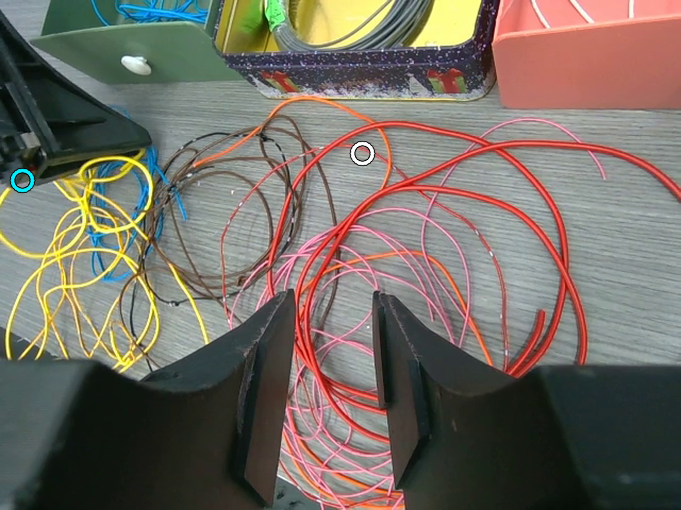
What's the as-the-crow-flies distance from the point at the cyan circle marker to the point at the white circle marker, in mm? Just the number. 231
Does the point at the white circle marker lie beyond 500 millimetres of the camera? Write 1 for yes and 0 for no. 0
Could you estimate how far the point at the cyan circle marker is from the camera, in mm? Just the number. 281
